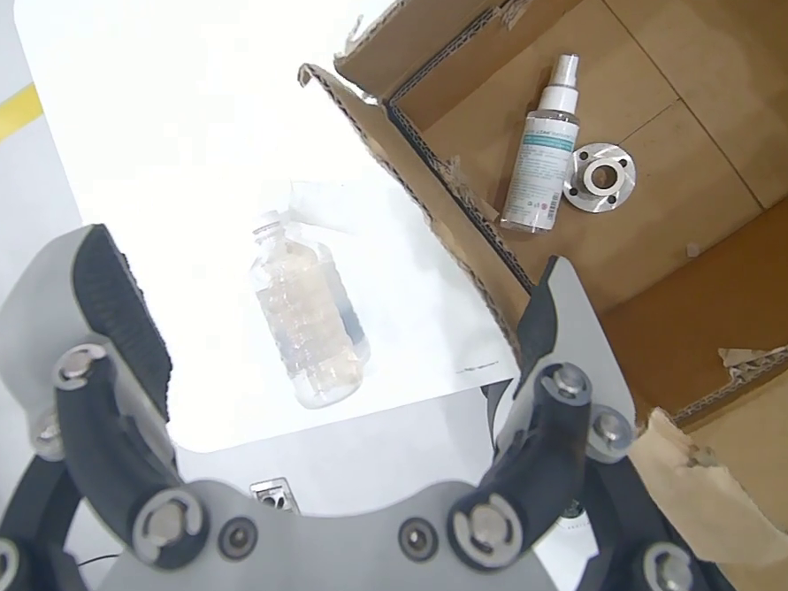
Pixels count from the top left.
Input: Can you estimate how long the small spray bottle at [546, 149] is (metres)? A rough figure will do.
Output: 0.14 m.
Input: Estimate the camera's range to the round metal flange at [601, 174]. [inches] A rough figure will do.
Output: 13 in.
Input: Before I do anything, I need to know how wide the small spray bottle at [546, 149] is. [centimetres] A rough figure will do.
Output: 4 cm.
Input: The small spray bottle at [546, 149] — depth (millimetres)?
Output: 319 mm.
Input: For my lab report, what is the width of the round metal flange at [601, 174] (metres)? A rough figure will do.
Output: 0.05 m.
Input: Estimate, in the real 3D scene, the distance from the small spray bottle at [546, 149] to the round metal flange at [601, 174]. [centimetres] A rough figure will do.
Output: 6 cm.
